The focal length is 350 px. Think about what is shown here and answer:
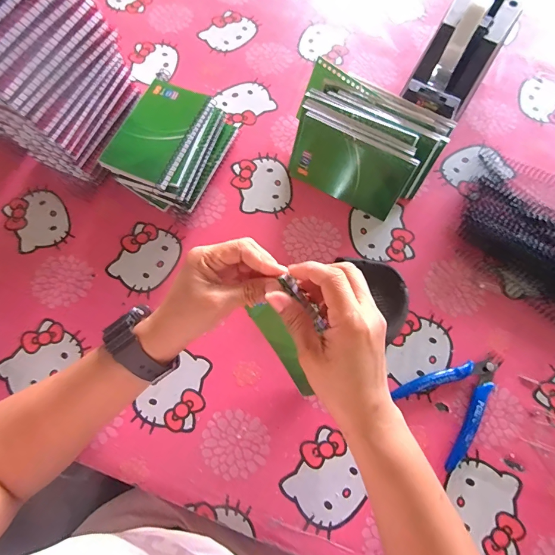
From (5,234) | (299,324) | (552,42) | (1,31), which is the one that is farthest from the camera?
(552,42)

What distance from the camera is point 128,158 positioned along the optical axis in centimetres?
38.9

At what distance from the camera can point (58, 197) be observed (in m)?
0.432

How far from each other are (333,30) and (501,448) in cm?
58.7

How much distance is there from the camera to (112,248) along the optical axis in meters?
0.408

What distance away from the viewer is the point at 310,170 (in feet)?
1.385

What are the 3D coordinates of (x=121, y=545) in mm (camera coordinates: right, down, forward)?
(-114, 195, 252)

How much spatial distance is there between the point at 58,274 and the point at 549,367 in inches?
21.44

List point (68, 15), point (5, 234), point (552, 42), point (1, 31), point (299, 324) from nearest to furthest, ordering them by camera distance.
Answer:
point (299, 324) < point (1, 31) < point (68, 15) < point (5, 234) < point (552, 42)

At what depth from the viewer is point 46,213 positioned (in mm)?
426

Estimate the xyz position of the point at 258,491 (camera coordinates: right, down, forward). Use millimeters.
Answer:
(-19, 205, 332)

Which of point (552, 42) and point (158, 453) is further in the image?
point (552, 42)

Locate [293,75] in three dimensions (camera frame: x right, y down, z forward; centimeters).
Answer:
(2.3, -28.6, 49.1)

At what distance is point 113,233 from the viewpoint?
41.5 cm

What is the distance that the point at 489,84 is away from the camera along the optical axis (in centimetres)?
48.1

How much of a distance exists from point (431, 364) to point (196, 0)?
625 mm

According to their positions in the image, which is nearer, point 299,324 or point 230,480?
point 299,324

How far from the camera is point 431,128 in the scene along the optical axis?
1.196 feet

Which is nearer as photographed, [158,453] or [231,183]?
[158,453]

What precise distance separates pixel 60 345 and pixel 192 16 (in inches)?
19.97

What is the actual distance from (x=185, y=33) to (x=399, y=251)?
45.0 centimetres

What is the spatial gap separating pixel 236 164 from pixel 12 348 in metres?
0.329

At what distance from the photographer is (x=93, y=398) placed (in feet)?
0.933
